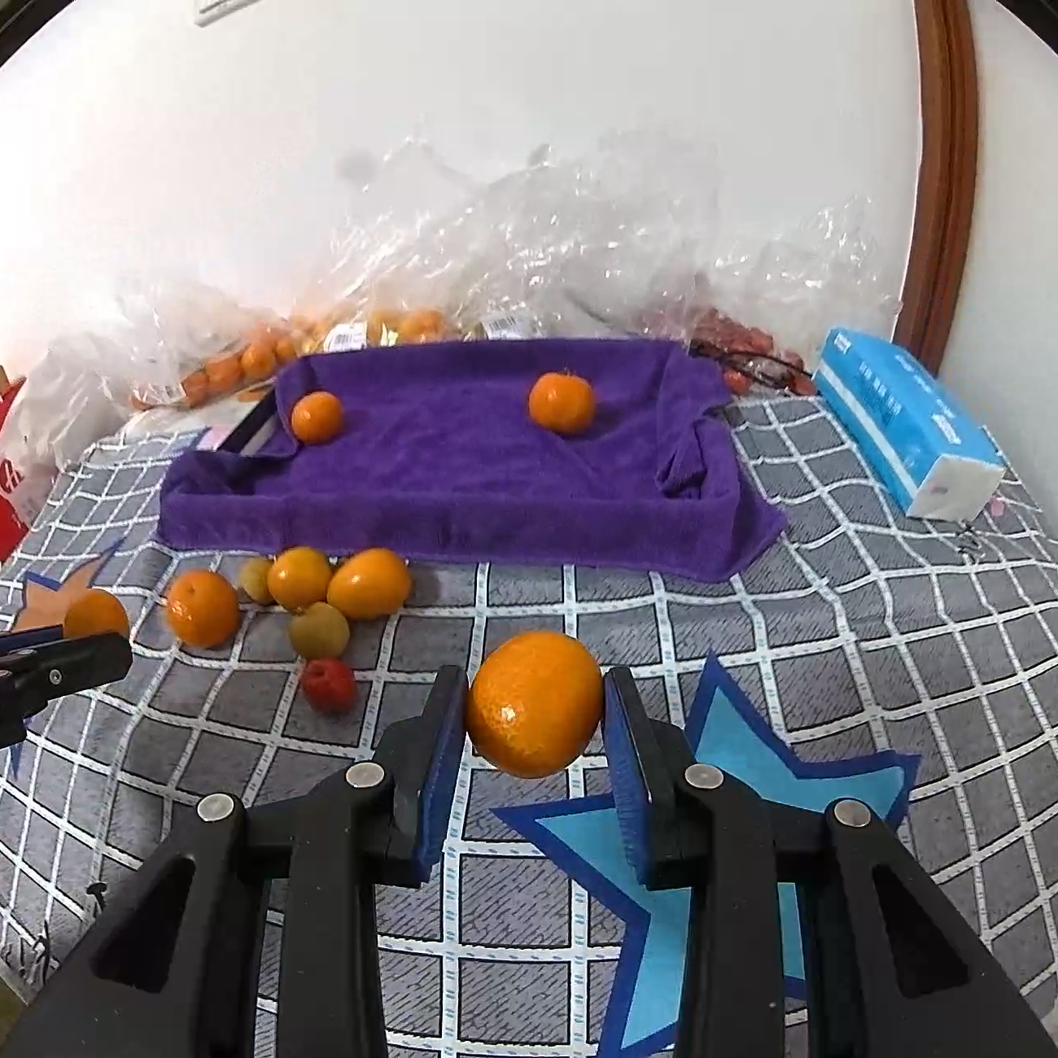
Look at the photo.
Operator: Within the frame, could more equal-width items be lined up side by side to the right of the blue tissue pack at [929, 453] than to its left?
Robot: no
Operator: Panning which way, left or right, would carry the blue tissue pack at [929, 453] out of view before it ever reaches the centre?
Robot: left
